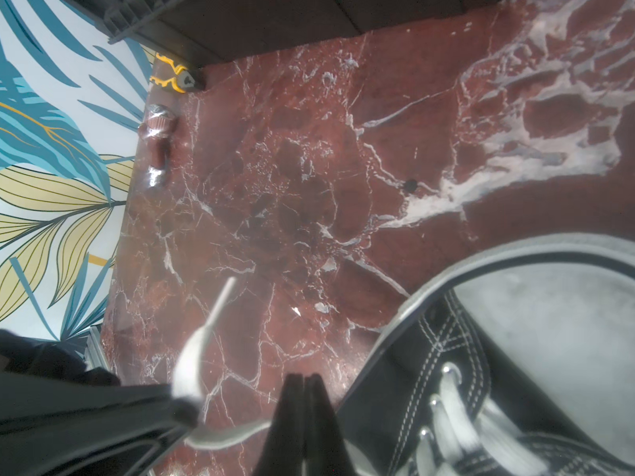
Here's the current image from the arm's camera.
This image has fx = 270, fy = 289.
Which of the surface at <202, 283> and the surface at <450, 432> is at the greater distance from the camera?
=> the surface at <202, 283>
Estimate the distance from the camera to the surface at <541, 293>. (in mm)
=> around 106 mm
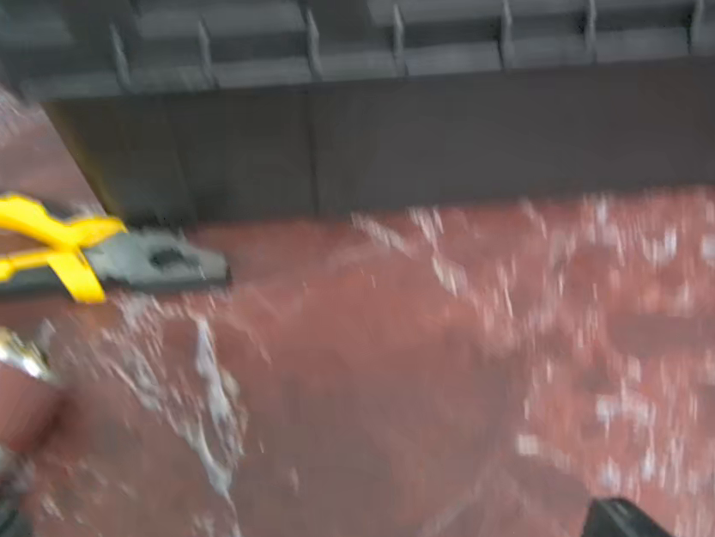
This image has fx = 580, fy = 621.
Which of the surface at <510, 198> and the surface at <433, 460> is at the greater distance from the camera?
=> the surface at <510, 198>
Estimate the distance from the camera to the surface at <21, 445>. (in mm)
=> around 192 mm
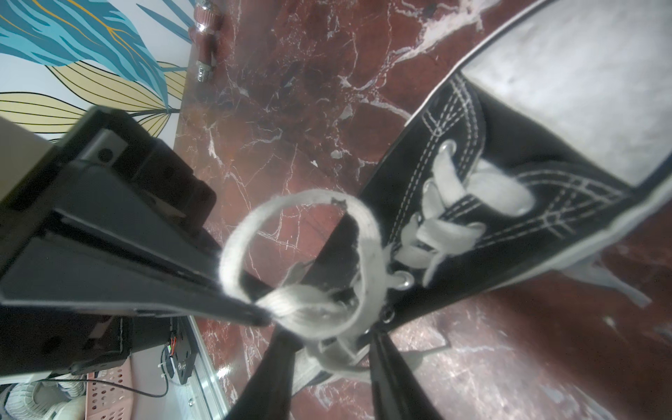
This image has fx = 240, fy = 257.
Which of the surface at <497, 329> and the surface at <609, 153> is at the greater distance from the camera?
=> the surface at <497, 329>
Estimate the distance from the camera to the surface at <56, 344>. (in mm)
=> around 101 mm
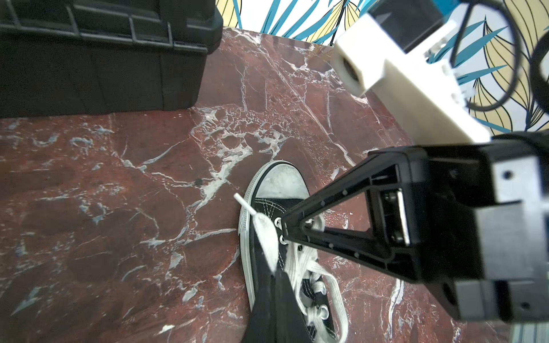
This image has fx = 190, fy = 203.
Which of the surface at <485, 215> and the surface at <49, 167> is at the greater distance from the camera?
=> the surface at <49, 167>
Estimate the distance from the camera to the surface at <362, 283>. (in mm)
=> around 259 mm
